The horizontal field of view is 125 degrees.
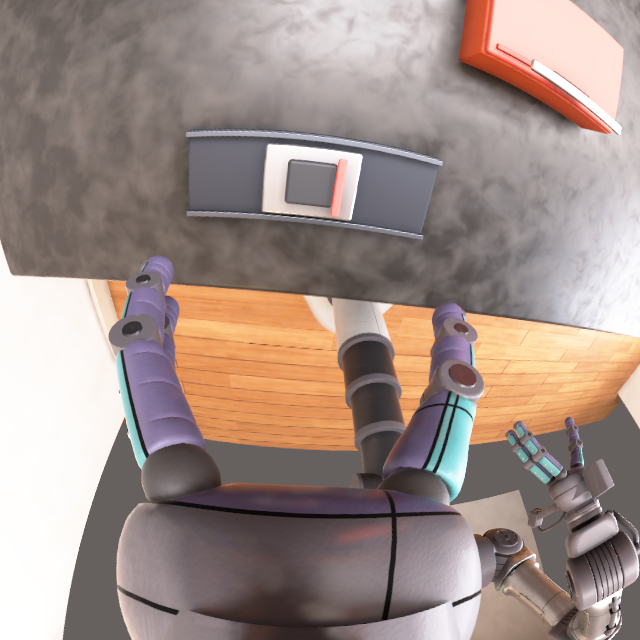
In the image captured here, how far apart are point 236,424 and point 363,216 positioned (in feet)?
6.635

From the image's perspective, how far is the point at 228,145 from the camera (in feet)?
0.811

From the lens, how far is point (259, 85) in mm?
218

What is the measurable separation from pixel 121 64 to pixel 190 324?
4.523 ft

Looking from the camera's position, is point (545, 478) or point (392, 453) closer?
point (392, 453)

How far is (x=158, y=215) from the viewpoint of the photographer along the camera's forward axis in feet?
0.961

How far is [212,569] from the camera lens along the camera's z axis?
21 millimetres

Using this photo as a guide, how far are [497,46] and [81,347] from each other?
1687 mm

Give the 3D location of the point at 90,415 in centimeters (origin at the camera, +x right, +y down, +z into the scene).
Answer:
(-121.3, 50.5, 116.7)

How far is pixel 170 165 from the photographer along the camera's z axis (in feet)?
0.852

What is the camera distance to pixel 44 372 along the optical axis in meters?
0.837

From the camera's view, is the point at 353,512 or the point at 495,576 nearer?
the point at 353,512

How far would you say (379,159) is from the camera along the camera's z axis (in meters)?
0.261

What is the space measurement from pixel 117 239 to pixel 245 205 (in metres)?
0.182

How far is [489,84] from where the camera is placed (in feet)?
0.675

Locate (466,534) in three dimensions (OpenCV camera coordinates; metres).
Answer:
(0.021, 0.031, 0.031)

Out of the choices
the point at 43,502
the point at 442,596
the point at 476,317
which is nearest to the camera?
the point at 442,596

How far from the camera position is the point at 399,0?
0.157 m

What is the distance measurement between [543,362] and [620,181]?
1.977 m

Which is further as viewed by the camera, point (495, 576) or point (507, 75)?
point (495, 576)

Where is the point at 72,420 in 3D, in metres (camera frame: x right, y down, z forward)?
(-1.196, 0.486, 1.009)

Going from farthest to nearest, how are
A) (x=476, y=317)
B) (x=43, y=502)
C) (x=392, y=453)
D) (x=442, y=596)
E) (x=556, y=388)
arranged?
(x=556, y=388), (x=476, y=317), (x=43, y=502), (x=392, y=453), (x=442, y=596)

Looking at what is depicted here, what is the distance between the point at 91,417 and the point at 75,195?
4.763 ft
